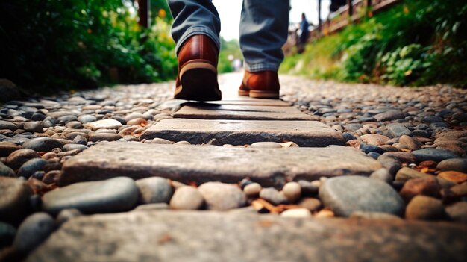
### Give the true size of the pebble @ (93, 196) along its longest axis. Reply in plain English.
Around 84 mm, longest side.

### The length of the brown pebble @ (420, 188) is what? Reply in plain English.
Approximately 39 mm.

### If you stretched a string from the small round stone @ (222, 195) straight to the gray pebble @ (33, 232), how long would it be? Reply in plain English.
Around 156 mm.

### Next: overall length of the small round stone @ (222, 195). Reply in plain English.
My estimate is 45 mm.

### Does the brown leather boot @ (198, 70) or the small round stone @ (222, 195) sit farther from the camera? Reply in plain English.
I think the brown leather boot.

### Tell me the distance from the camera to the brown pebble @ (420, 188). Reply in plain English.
348 mm from the camera.

